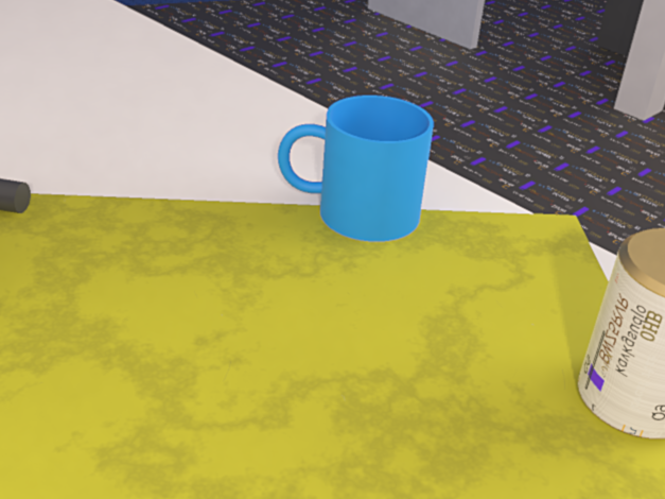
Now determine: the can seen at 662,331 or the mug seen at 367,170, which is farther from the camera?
the mug

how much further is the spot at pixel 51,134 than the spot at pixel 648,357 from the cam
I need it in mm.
309 mm farther.

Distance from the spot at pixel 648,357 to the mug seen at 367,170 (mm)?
About 251 mm.

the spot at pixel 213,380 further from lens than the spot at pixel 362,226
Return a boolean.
False

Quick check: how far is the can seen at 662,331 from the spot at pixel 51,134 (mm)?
roughly 566 mm

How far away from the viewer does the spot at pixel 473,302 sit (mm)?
Around 606 mm.

